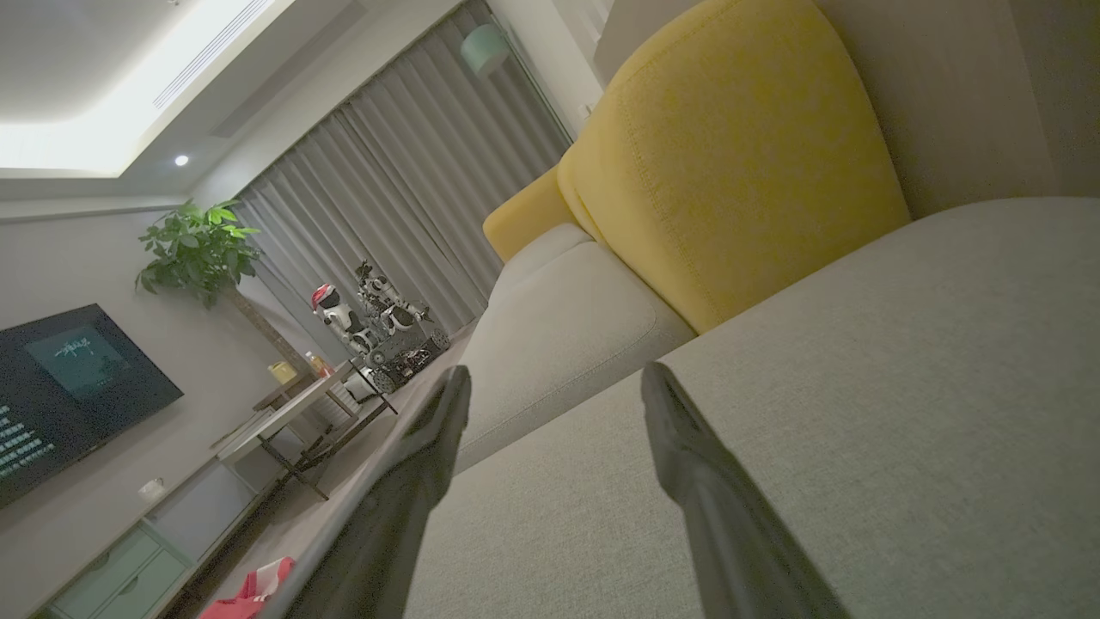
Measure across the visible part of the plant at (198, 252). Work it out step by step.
Actual size: about 77.1 cm
Endpoints: (147, 291), (239, 223)
Apparent size = sqrt((239 - 147)^2 + (291 - 223)^2) = 114 px
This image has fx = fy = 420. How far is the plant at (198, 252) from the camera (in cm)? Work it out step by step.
Distance from the camera = focal length * actual size / apparent size = 420 * 77.1 / 114 = 284.1 cm
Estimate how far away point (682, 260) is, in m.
0.580
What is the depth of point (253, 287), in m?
3.641
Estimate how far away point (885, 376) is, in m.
0.269
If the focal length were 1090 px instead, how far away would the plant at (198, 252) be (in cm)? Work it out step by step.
Distance from the camera = focal length * actual size / apparent size = 1090 * 77.1 / 114 = 737.2 cm
